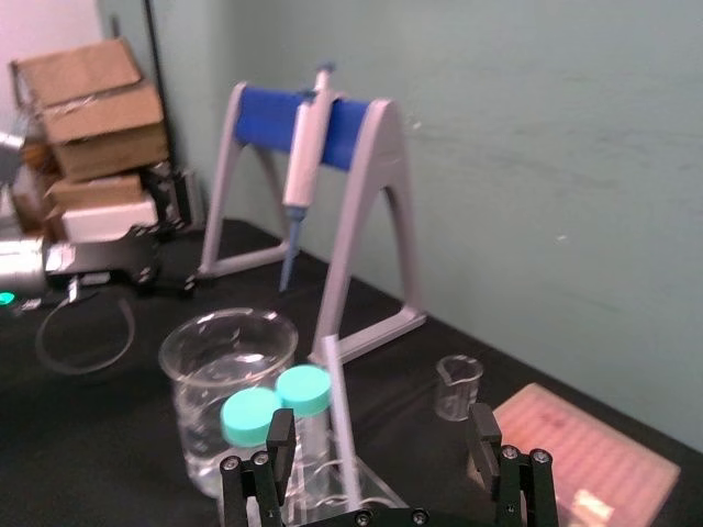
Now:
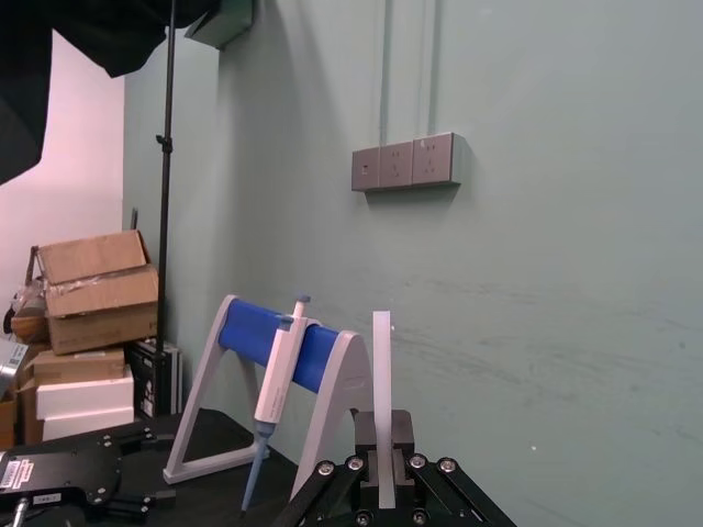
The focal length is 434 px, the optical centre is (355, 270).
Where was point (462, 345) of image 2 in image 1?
[495, 137]
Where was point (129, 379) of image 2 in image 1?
[148, 203]
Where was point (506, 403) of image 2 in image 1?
[538, 195]
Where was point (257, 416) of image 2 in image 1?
[287, 201]
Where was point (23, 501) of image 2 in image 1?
[73, 280]
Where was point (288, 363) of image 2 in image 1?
[316, 141]
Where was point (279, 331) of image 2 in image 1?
[303, 106]
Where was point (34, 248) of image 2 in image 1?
[13, 65]
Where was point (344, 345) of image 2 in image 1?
[376, 114]
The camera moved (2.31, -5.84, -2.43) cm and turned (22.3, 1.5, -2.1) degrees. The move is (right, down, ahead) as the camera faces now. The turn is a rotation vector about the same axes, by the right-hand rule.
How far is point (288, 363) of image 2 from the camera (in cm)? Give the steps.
Same point in image 1: (316, 141)
Lens distortion: small
Corrected for the turn = (316, 141) rotated by (-22.3, -1.5, 2.1) degrees = (308, 312)
Parallax in y = 312 - 363 = -51 px
Pixels from centre = 312 - 270 = 42 px
Depth = (focal length * move down - pixels from centre * move ahead) / parallax = (434 * (-5.84) - 42 * (-2.43)) / (-51) = (-2534.56 - (-102.06)) / (-51) = -2432.5 / (-51) = 47.7 cm
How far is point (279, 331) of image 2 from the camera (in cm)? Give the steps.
Same point in image 1: (303, 106)
Lens distortion: small
Corrected for the turn = (303, 106) rotated by (-22.3, -1.5, 2.1) degrees = (298, 280)
Parallax in y = 280 - 331 = -51 px
Pixels from centre = 280 - 270 = 10 px
Depth = (focal length * move down - pixels from centre * move ahead) / parallax = (434 * (-5.84) - 10 * (-2.43)) / (-51) = (-2534.56 - (-24.3)) / (-51) = -2510.26 / (-51) = 49.2 cm
